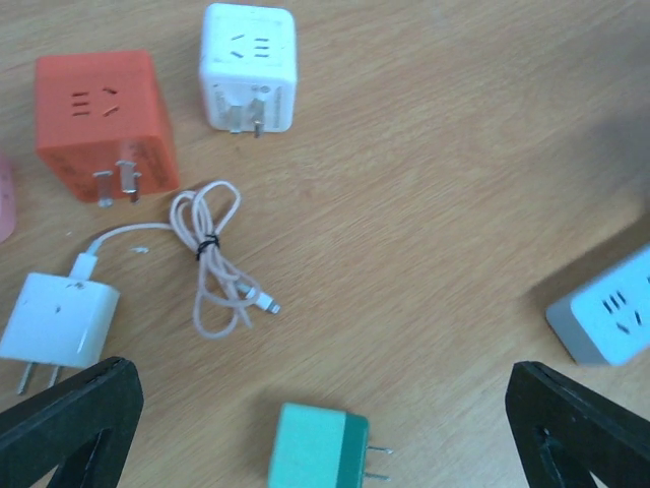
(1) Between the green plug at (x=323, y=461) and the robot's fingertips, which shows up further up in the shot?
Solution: The robot's fingertips are further up in the shot.
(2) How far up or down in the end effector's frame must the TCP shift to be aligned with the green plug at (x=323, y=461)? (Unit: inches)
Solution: Go 4.0 inches down.
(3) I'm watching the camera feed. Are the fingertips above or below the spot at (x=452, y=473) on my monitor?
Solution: In the 2D image, the fingertips are above the spot at (x=452, y=473).
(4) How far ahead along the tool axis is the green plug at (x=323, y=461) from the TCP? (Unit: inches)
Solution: It's 2.0 inches.
